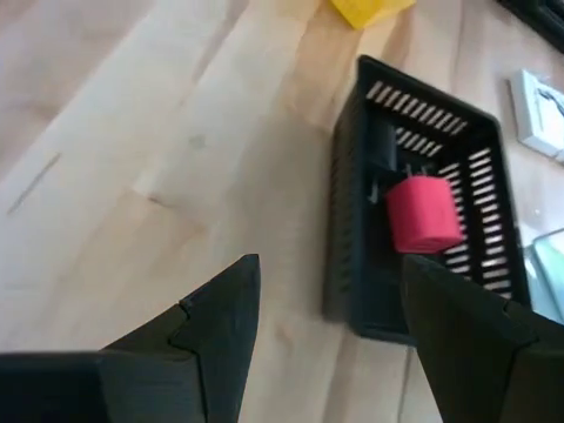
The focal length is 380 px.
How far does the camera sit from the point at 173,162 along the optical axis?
7.96 inches

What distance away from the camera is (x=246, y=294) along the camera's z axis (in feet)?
0.289

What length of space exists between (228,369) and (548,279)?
0.926ft

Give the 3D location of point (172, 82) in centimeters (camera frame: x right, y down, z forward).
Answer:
(-6.2, -7.3, 21.9)

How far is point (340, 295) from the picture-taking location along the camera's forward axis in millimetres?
171

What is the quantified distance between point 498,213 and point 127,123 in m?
0.217

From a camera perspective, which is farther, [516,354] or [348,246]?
[348,246]

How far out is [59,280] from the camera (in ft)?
0.535

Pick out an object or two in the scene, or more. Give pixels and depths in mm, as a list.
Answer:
- red cube (421, 212): 218 mm

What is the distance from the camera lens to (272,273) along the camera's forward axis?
0.201 meters

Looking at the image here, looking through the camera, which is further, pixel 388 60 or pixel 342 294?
pixel 388 60

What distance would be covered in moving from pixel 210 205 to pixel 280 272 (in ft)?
0.166

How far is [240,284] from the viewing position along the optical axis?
0.279 feet

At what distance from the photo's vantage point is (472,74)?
35.5 cm

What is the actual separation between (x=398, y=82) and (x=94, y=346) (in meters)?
0.209

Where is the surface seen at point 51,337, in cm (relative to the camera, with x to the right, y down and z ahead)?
(-9.1, 5.0, 15.5)

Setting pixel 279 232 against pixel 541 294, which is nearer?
pixel 279 232

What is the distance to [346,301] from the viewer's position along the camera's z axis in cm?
15.9
